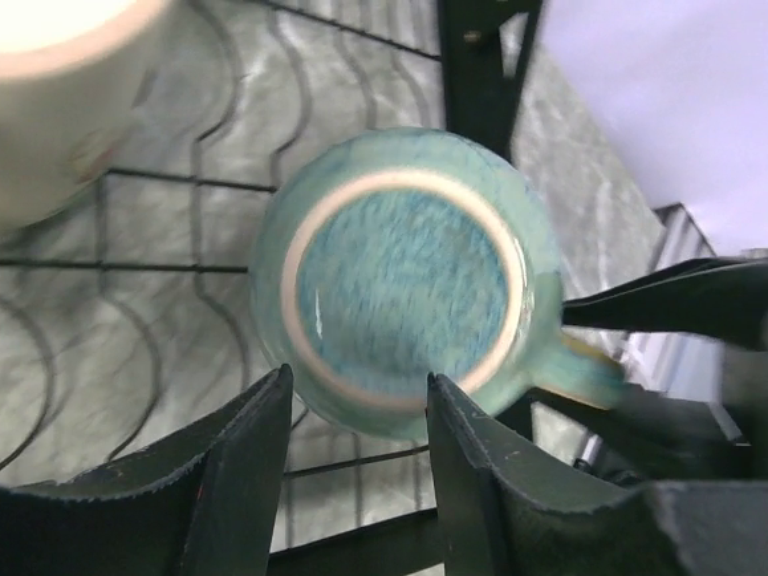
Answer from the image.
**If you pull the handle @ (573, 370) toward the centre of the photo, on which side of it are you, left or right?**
left

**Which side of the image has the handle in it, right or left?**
right

